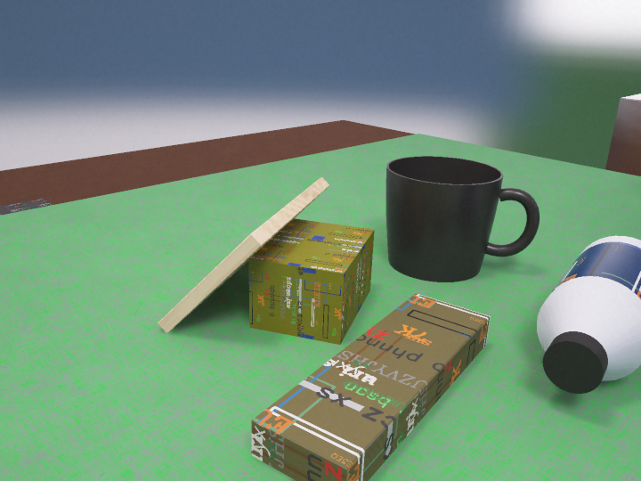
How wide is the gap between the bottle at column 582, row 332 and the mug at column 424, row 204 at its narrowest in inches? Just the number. 1.8
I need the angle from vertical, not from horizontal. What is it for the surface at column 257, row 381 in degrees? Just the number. 90
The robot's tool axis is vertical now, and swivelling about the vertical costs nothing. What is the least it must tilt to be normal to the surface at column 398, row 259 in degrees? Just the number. 82
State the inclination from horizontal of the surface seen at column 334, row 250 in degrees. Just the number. 0
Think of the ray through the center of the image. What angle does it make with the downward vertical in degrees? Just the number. 69
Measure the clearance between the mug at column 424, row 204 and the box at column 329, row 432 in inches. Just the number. 2.7
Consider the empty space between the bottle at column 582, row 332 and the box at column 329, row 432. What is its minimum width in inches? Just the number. 1.1
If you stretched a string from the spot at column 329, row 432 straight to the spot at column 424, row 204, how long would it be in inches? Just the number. 9.0
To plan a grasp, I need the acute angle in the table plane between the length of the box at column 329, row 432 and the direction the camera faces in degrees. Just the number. 34
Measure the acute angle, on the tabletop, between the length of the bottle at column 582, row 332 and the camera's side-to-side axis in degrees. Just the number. 56
